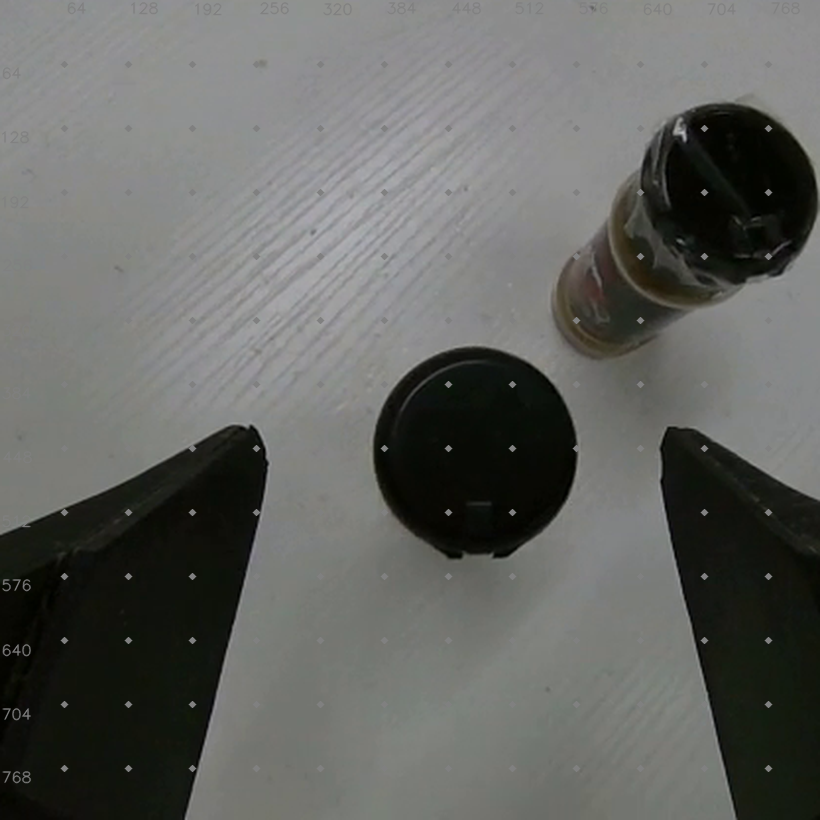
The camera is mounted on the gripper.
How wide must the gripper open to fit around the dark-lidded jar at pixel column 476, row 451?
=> 4.0 cm or so.
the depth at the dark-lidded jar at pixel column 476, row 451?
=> Around 14.9 cm.
